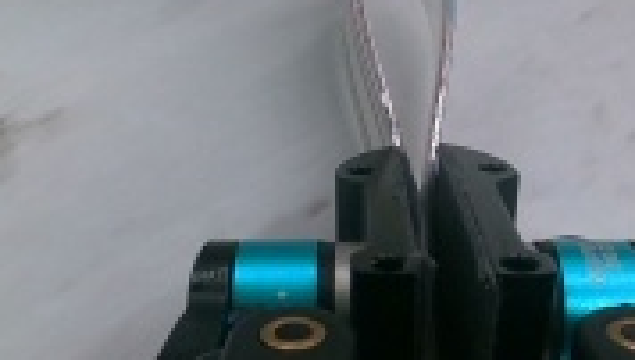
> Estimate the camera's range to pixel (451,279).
About 86 millimeters.
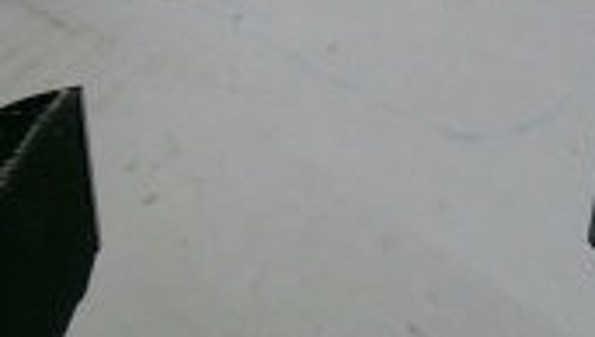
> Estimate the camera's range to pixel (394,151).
About 235 millimeters.
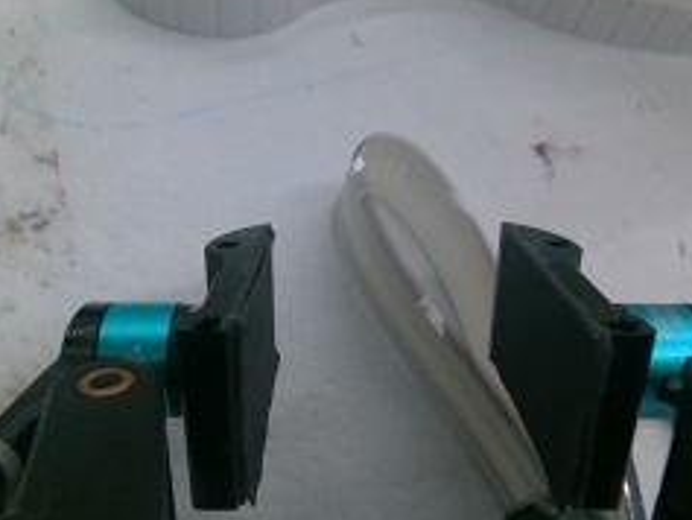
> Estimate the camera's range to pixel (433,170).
About 147 millimeters.
